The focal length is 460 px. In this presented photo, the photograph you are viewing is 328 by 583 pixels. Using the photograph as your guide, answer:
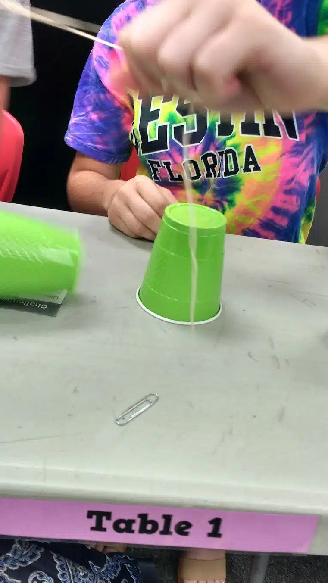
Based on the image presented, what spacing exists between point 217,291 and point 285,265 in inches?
7.2

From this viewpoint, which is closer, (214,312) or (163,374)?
(163,374)

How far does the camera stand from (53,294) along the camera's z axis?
1.57 feet

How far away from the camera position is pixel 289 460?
33 cm

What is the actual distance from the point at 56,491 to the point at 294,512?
6.0 inches

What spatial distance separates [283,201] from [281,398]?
45 centimetres

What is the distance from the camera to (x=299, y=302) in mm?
527

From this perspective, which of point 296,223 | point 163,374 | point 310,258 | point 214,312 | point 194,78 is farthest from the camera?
point 296,223

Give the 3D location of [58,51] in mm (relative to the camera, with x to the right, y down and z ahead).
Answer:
(-328, -747, 1415)

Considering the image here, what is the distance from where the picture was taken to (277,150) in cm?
71

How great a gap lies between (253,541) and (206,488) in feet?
0.25

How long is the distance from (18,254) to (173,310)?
160mm

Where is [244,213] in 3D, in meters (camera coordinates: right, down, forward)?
(0.14, -0.13, 0.76)

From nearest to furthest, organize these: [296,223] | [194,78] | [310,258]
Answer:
[194,78], [310,258], [296,223]

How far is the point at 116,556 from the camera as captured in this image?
684 mm

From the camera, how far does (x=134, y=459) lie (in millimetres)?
311

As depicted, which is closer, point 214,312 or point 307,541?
point 307,541

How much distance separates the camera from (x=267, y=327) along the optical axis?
478mm

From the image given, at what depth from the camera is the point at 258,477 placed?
1.02ft

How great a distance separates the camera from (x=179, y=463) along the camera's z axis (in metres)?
0.31

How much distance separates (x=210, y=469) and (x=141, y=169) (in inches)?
24.3

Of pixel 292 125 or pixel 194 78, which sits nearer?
pixel 194 78

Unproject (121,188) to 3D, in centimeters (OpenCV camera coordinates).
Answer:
(-6, -15, 65)
